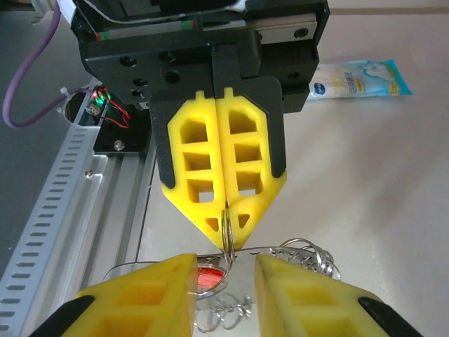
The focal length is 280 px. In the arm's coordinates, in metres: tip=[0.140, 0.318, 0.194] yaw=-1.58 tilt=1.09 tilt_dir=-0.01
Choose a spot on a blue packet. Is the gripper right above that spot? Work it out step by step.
Blue packet: at (356, 78)
Going straight down, the gripper lands at: (226, 328)
Error right in the picture ≈ 0.193 m
Error up in the picture ≈ 0.324 m
Picture right, in the arm's axes = (cos(yaw), sin(yaw)) = (cos(-1.58), sin(-1.58)) = (-0.009, -1.000)
Picture up, in the arm's axes = (-sin(yaw), cos(yaw)) = (1.000, -0.009)
Move = error right * picture right + error up * picture up = 0.193 * (-0.009, -1.000) + 0.324 * (1.000, -0.009) = (0.322, -0.196) m
Target = tip + move = (0.140, 0.318) + (0.322, -0.196) = (0.462, 0.122) m
Distance to move = sqrt(0.322^2 + (-0.196)^2) = 0.377 m
Lined up (within 0.02 m)? 0.377 >= 0.02, so no
